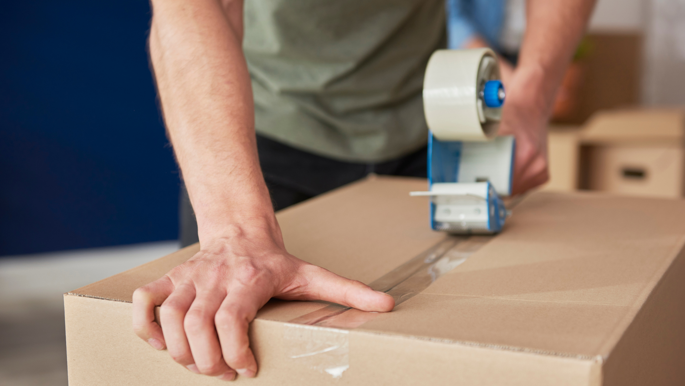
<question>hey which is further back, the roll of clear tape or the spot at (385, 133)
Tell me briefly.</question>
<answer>Probably the spot at (385, 133).</answer>
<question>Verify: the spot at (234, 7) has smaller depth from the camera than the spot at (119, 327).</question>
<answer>No</answer>
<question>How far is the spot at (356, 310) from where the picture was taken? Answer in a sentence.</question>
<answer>I'd estimate 76.6 cm.</answer>
